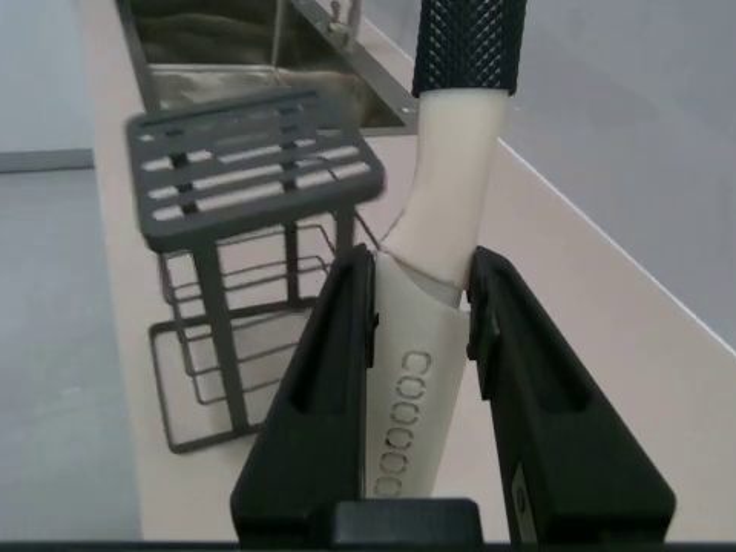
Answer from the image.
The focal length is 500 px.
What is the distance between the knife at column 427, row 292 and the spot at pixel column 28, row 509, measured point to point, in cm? It's about 116.6 cm.
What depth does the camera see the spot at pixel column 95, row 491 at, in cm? It's about 100.2 cm away.
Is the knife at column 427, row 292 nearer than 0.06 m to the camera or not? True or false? false
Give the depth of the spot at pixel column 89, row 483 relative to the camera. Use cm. 101.1 cm.
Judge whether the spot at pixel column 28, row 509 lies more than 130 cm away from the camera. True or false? false
